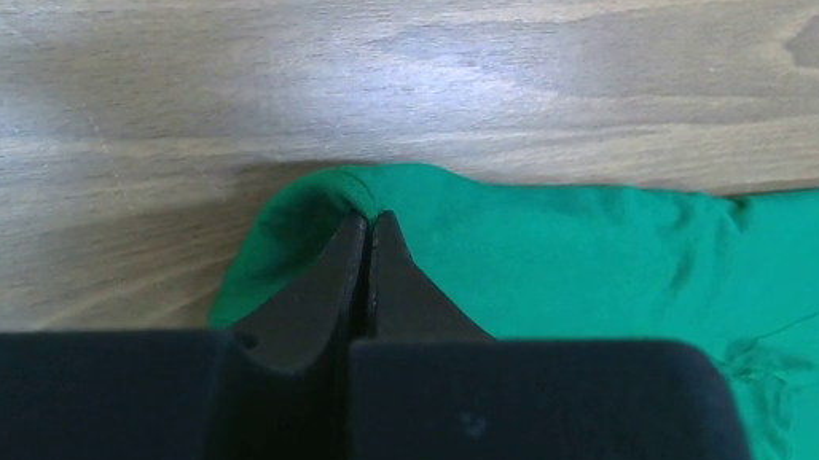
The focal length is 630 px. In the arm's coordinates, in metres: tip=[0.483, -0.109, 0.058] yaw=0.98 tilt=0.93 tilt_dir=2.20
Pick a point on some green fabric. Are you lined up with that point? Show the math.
Green fabric: pixel (781, 282)
Where the gripper would land, going straight down: (338, 212)
Error right in the picture ≈ 0.198 m
Error up in the picture ≈ -0.042 m
Picture right, in the arm's axes = (cos(yaw), sin(yaw)) = (cos(0.98), sin(0.98)) = (0.557, 0.830)
Picture up, in the arm's axes = (-sin(yaw), cos(yaw)) = (-0.830, 0.557)
Move = error right × picture right + error up × picture up = 0.198 × (0.557, 0.830) + (-0.042) × (-0.830, 0.557) = (0.145, 0.141) m
Target = tip + move = (0.483, -0.109) + (0.145, 0.141) = (0.628, 0.032) m
Distance to move = √(0.145² + 0.141²) = 0.202 m
Lined up (within 0.02 m)? 0.202 ≥ 0.02, so no
